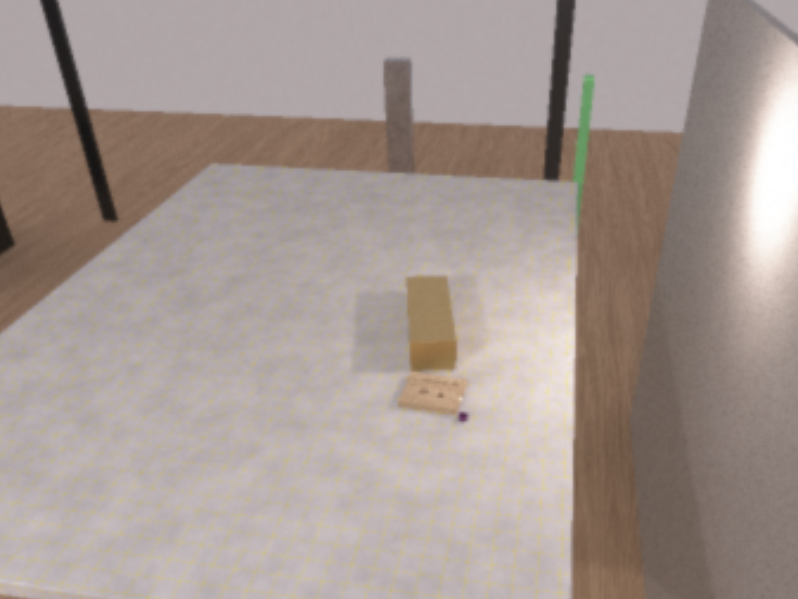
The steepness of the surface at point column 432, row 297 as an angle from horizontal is 0 deg.
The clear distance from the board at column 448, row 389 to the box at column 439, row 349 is 17 millimetres.
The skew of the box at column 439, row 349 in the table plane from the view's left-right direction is 89 deg.
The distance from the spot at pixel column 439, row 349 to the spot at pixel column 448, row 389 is 83 millimetres.
